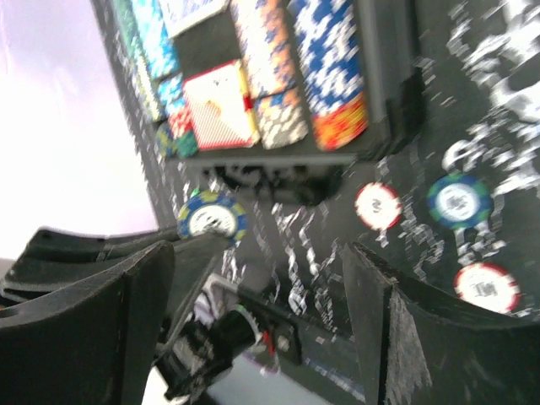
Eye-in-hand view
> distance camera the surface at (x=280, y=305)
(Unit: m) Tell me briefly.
Roughly 0.479 metres.
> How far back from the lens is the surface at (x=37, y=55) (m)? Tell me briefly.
Maybe 0.585 metres.
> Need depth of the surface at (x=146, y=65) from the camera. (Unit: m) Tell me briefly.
Depth: 0.396 metres.
